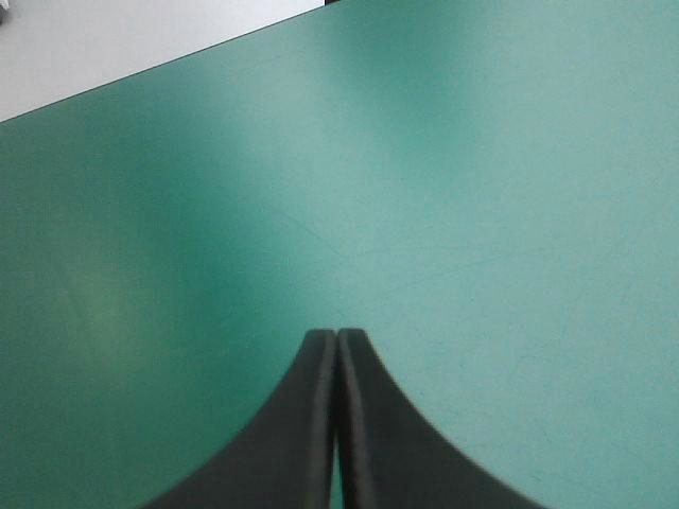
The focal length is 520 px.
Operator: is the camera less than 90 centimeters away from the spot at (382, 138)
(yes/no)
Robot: yes
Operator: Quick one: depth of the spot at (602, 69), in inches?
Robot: 22.0 inches
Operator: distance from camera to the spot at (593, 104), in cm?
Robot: 54.1 centimeters
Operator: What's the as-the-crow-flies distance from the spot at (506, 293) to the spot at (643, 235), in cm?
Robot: 13.4 centimeters
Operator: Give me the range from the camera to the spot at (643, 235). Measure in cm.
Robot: 47.4 centimeters
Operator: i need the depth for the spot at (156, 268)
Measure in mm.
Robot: 518 millimeters
